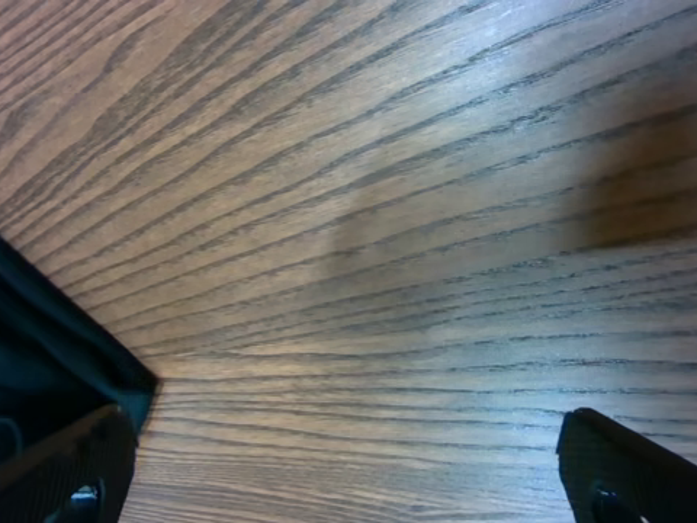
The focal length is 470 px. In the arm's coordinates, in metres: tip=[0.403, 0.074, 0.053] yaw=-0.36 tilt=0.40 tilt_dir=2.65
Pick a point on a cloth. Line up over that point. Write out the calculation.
Cloth: at (6, 363)
Going straight down, the gripper lands at: (422, 303)
Error right in the image ≈ -0.210 m
Error up in the image ≈ -0.070 m
Image right, in the arm's axes = (cos(yaw), sin(yaw)) = (cos(-0.36), sin(-0.36)) = (0.936, -0.352)
Image up, in the arm's axes = (-sin(yaw), cos(yaw)) = (0.352, 0.936)
Move = error right * image right + error up * image up = -0.210 * (0.936, -0.352) + (-0.070) * (0.352, 0.936) = (-0.221, 0.008) m
Target = tip + move = (0.403, 0.074) + (-0.221, 0.008) = (0.182, 0.082) m
Length of the move = sqrt((-0.221)^2 + 0.008^2) = 0.221 m
Lined up already (within 0.02 m)? 0.221 >= 0.02, so no
